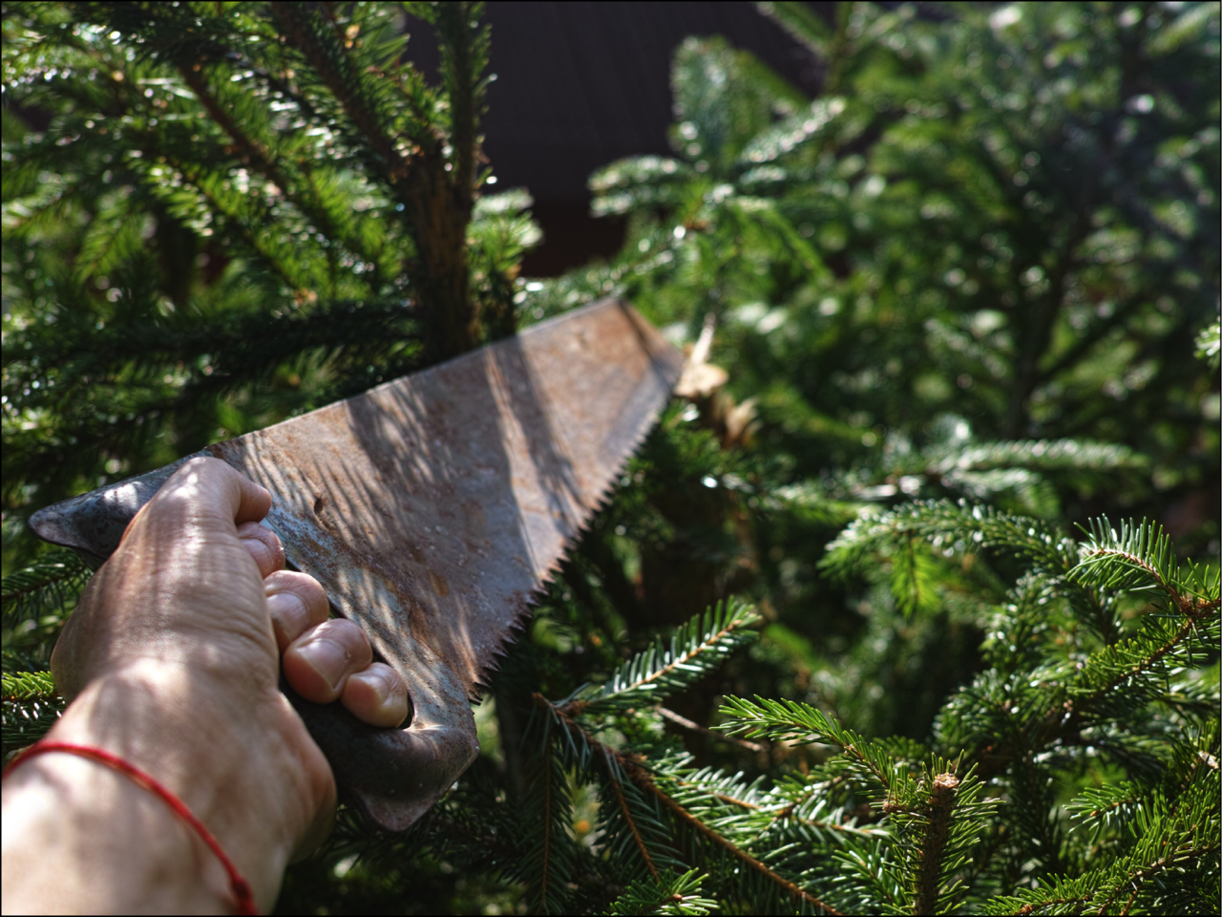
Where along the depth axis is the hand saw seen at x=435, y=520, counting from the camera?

40.2 cm

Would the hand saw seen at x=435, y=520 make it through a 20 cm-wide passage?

Yes

